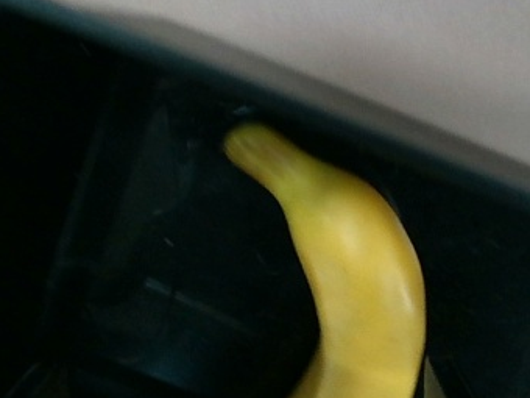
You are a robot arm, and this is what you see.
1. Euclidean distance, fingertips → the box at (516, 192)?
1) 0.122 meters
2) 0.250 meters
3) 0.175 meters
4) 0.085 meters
4
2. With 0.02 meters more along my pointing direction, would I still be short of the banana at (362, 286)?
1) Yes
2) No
1
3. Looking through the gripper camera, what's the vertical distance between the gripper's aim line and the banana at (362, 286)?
0.014 meters up
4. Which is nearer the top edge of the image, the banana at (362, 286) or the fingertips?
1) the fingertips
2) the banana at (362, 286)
2
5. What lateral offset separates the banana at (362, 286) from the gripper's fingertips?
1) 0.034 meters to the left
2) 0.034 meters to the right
2
